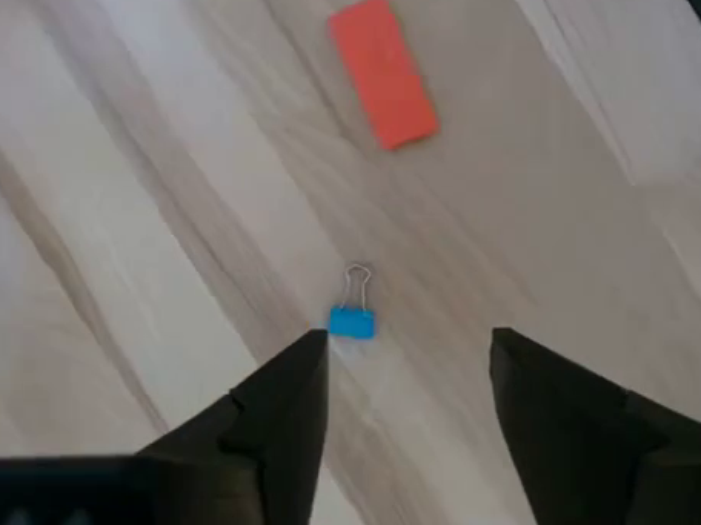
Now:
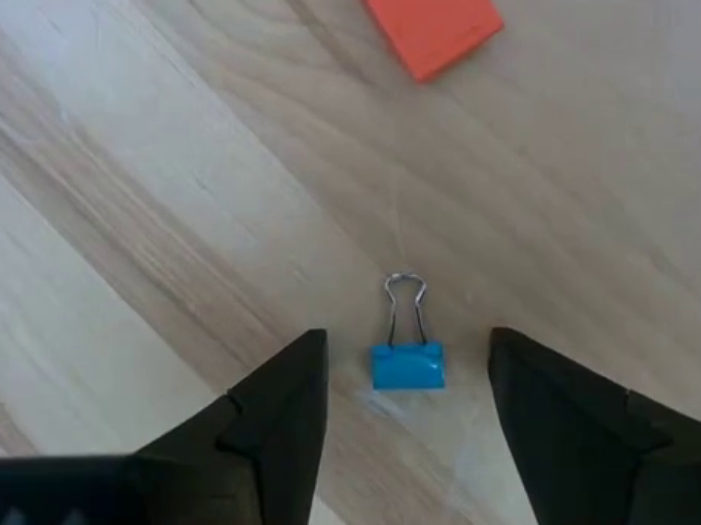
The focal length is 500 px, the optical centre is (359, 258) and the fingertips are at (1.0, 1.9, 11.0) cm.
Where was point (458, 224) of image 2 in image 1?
[396, 240]
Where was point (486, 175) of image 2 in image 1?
[418, 213]
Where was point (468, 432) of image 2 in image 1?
[385, 374]
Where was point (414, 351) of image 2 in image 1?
[357, 313]
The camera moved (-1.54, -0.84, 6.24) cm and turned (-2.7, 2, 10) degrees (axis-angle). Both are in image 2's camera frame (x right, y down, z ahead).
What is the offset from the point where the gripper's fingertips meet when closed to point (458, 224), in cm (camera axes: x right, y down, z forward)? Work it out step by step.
Same point in image 1: (396, 240)
Lens distortion: small
With the camera's turn undone = (396, 240) rotated by (2.7, -2, -10) degrees = (373, 212)
Shift in x = 373 − 458 = -85 px
Pixels from centre = 373 − 359 = 14 px
Depth = (focal length × move right − pixels from centre × move ahead) ÷ shift = (500 × (-1.54) − 14 × 6.24) ÷ (-85) = (-770 − 87.36) ÷ (-85) = -857.36 ÷ (-85) = 10.1 cm
Right of the camera = (x − centre x) × depth ÷ focal length = (458 − 359) × 10.1 ÷ 500 = 2.0 cm
Down from the camera = (y − centre y) × depth ÷ focal length = (224 − 258) × 10.1 ÷ 500 = -0.7 cm
From the fingertips = (right, down, depth) − fingertips = (2.0, -0.7, 10.1) − (1.0, 1.9, 11.0) = (1.0, -2.6, -0.9) cm
If I closed now, would that point be between the fingertips? no
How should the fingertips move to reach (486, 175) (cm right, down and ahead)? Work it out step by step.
Same point in image 1: (418, 213)
Lens distortion: small
With the camera's turn undone = (418, 213) rotated by (2.7, -2, -10) degrees = (390, 181)
Shift in x = 390 − 486 = -96 px
Pixels from centre = 390 − 359 = 31 px
Depth = (focal length × move right − pixels from centre × move ahead) ÷ shift = (500 × (-1.54) − 31 × 6.24) ÷ (-96) = (-770 − 193.44) ÷ (-96) = -963.44 ÷ (-96) = 10.0 cm
Right of the camera = (x − centre x) × depth ÷ focal length = (486 − 359) × 10.0 ÷ 500 = 2.5 cm
Down from the camera = (y − centre y) × depth ÷ focal length = (175 − 258) × 10.0 ÷ 500 = -1.7 cm
From the fingertips = (right, down, depth) − fingertips = (2.5, -1.7, 10.0) − (1.0, 1.9, 11.0) = (1.5, -3.6, -1.0) cm
If I closed now, would that point be between the fingertips? no
